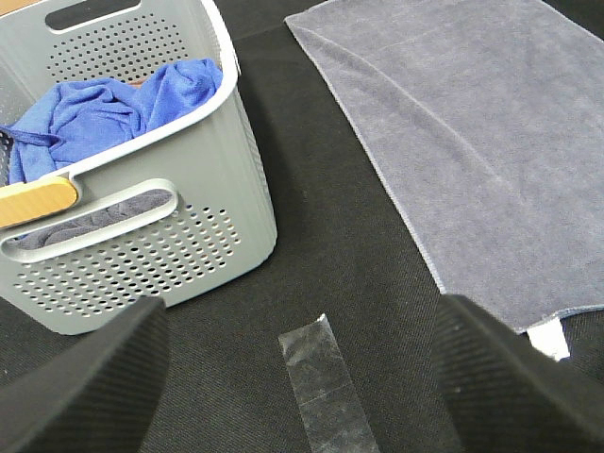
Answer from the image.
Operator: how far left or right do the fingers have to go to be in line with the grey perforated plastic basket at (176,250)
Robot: Left 9.7 cm
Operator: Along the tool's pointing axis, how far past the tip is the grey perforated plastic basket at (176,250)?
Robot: ~24.1 cm
